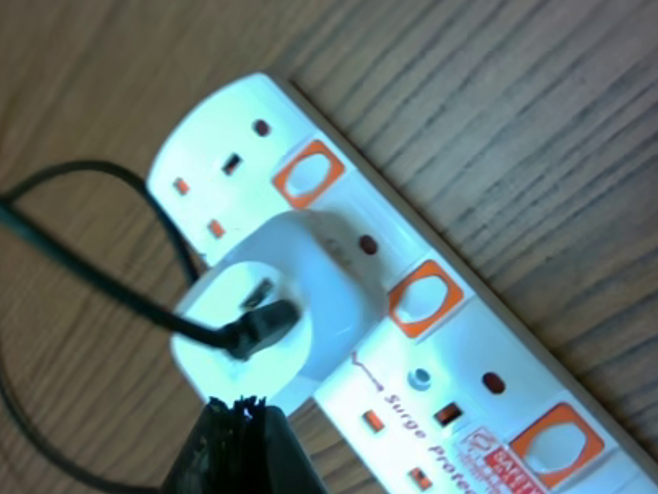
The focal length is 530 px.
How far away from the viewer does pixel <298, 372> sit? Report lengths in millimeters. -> 149 millimeters
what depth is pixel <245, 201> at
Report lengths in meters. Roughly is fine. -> 0.19 meters
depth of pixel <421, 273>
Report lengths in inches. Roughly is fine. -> 7 inches
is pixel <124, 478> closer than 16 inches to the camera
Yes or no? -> Yes
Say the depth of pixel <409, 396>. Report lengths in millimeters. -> 174 millimeters
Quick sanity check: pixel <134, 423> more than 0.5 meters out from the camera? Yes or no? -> No
